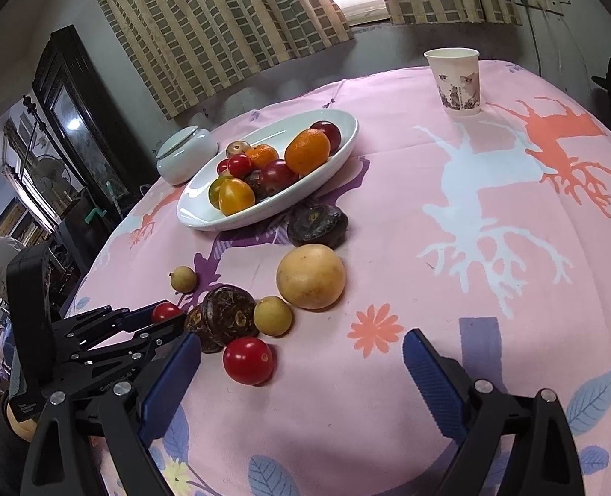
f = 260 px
Distance from camera to the point at (199, 146) minus distance to the point at (292, 442): what is it?
Answer: 34.7 cm
The point at (455, 85) closer than 13 cm to the lens?
Answer: no
Say how far the point at (455, 85) is from the point at (238, 240).
Answer: 30.9 cm
Please compare the point at (417, 319) and the point at (227, 306) and say which is nearer to the camera.
Answer: the point at (417, 319)
How far into the scene is the point at (238, 240), counting from the camera?
Answer: 25.9 cm
Between the point at (417, 319) and the point at (292, 442), what's the distance?
Answer: 10.0 cm
Work out how far the point at (350, 187) is from the camera's viewpoint.
Answer: 24.6 cm
Distance from the point at (199, 146) to the point at (227, 306)?
Answer: 41.5 cm
